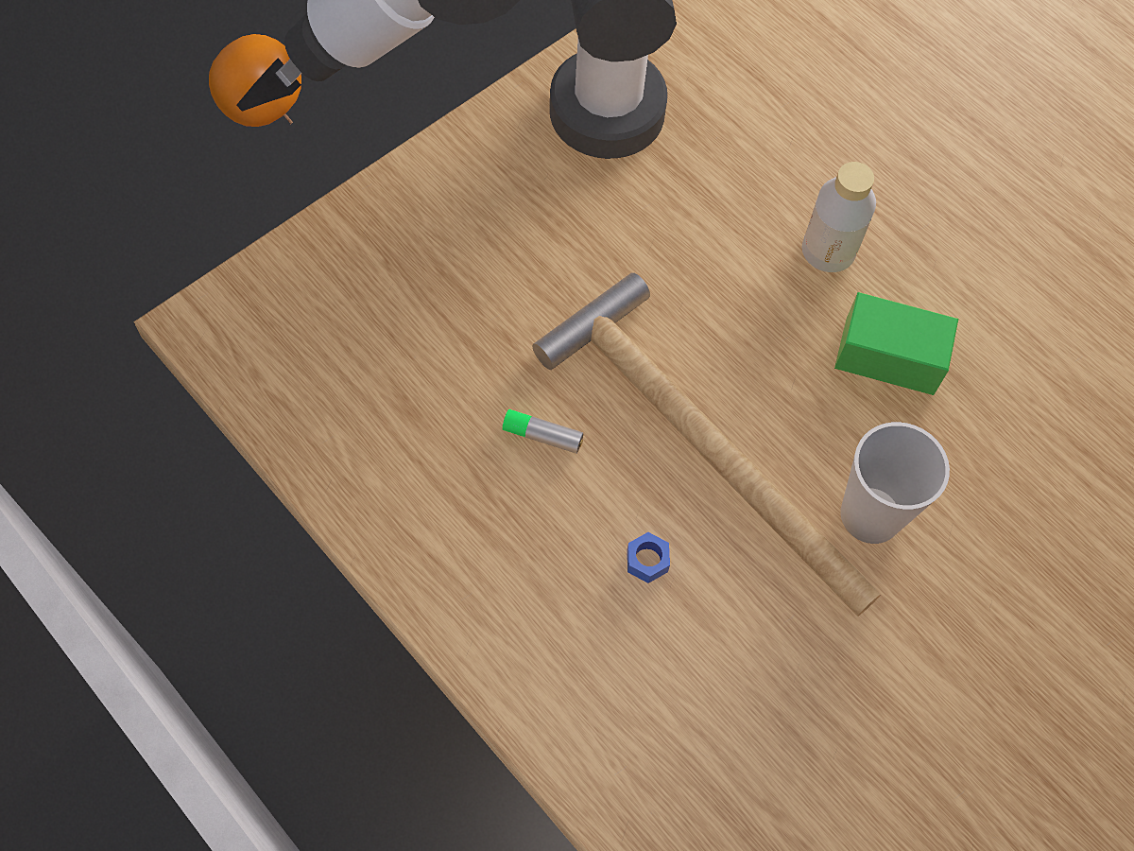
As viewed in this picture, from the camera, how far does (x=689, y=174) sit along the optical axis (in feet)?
4.110

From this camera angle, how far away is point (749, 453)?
1133mm

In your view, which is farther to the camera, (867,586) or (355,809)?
(355,809)

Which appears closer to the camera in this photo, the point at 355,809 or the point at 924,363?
the point at 924,363

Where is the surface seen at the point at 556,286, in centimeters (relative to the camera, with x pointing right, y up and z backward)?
(-0.9, 12.1, -119.6)

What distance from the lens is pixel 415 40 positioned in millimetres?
2226

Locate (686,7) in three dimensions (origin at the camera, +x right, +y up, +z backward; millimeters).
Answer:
(117, 409, -1339)

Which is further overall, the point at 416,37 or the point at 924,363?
the point at 416,37

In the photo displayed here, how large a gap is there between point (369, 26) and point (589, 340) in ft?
1.013

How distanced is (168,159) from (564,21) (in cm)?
67.6

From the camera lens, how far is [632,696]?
1.041 metres

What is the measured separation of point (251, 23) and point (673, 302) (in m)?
1.319

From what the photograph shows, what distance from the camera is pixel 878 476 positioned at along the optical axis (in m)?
1.101

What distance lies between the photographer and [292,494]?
1.104m

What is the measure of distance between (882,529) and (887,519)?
0.029 meters

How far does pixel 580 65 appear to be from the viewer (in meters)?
1.199

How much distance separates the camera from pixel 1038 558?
1.101 m
